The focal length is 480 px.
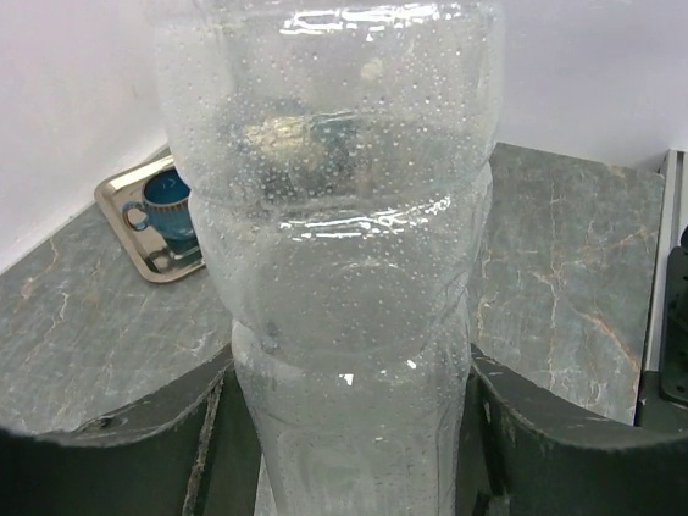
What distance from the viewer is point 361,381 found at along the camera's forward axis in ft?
0.311

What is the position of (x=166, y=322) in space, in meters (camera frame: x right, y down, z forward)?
(-0.191, 0.070, 0.518)

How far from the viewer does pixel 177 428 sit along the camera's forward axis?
0.074 meters

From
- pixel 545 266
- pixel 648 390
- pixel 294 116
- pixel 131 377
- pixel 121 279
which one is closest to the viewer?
pixel 294 116

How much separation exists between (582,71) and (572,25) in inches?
2.43

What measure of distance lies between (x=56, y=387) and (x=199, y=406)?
1.567 feet

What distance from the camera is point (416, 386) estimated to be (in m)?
0.097

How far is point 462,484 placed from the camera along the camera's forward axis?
0.110 meters

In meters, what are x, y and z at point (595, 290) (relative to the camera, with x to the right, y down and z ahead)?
(0.267, 0.035, 0.495)

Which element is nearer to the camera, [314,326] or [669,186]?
[314,326]

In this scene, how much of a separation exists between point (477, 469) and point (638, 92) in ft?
2.244

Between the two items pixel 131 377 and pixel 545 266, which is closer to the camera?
pixel 131 377

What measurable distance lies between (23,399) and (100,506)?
1.686 ft

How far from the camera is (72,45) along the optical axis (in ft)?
2.093

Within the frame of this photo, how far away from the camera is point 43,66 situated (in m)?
0.614

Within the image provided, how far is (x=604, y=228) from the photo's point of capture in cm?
55.8

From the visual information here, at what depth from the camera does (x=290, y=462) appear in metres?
0.104

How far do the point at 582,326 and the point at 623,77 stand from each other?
360 millimetres

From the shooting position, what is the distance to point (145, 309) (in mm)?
536

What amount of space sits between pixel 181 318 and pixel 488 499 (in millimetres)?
478

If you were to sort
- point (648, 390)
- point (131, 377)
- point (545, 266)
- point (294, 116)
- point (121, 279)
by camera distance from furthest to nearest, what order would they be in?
point (121, 279) > point (545, 266) > point (131, 377) > point (648, 390) > point (294, 116)

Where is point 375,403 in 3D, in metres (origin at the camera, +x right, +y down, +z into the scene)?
(0.006, 0.030, 0.096)

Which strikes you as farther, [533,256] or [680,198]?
[680,198]
